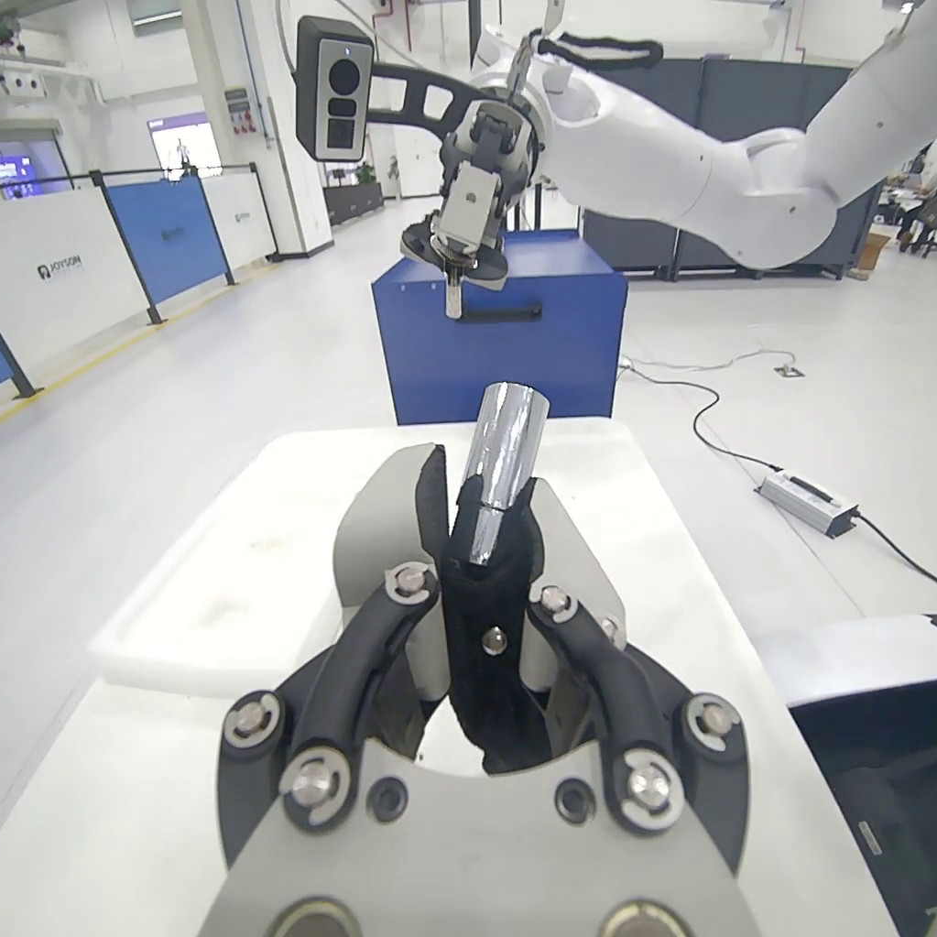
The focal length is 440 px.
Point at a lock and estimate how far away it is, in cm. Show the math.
Position in the image: (506, 442)
Opposite edges: (466, 466), (526, 481)
Size in the image = √((526 - 466)² + (481 - 466)²) = 62 px
True size ≈ 1.8 cm
Depth = focal length · true size / size in the image = 440 · 1.8 / 62 = 12.8 cm
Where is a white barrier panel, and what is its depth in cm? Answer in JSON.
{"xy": [64, 268], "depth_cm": 284.8}
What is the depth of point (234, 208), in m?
4.767
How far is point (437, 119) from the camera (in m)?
0.284
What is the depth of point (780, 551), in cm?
128.7
